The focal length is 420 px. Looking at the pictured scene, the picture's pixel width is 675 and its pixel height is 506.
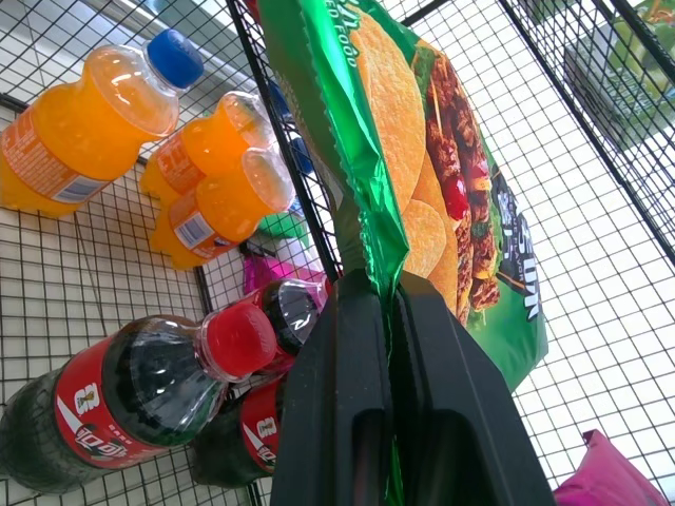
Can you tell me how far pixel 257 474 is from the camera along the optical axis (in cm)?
28.8

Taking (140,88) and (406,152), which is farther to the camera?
(140,88)

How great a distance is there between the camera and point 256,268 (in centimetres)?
46.6

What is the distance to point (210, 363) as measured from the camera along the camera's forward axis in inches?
7.21

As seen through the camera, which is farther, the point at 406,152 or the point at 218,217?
the point at 218,217

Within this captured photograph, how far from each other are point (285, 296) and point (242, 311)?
105mm

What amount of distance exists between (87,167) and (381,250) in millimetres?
237

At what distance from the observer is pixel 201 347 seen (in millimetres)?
184

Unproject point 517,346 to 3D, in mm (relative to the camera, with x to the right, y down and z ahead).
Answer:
(77, 39, 172)

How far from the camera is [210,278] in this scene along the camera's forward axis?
413 mm

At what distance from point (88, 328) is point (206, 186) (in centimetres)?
13.7

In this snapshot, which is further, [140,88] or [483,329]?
[140,88]

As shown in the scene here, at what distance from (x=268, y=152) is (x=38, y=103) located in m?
0.16

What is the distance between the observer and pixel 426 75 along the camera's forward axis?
14.2 cm

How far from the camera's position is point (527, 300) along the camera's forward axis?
0.18 metres

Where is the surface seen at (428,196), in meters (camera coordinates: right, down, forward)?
(0.031, -0.018, 0.135)

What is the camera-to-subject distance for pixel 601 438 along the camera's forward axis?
241 mm

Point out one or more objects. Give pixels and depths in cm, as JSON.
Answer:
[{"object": "green crisp bag", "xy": [442, 180], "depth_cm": 14.1}]
